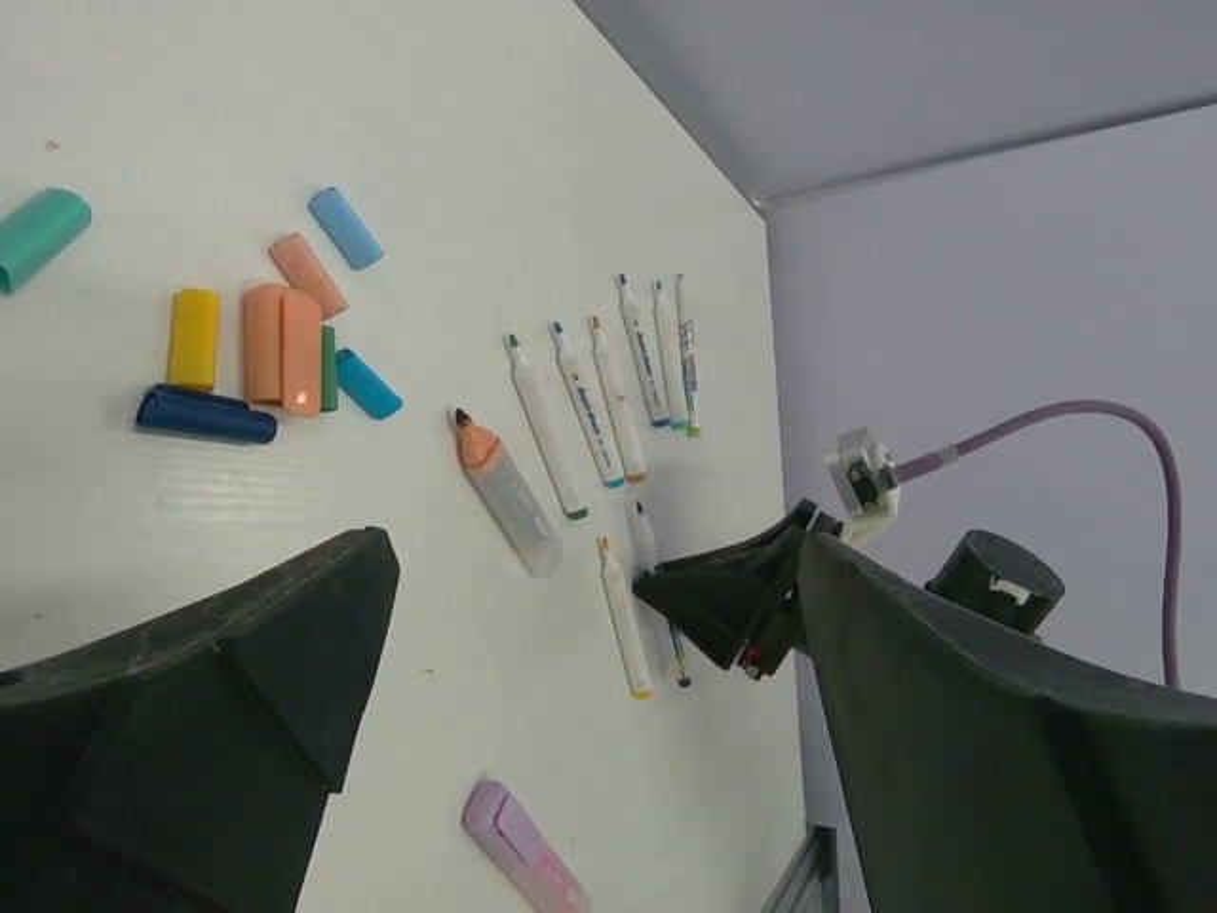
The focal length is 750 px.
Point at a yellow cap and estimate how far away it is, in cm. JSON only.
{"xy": [196, 305], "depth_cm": 22.3}
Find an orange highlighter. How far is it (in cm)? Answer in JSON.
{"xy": [487, 465], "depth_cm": 34.0}
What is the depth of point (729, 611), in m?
0.456
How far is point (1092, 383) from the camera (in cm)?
74.4
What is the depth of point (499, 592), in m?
0.360
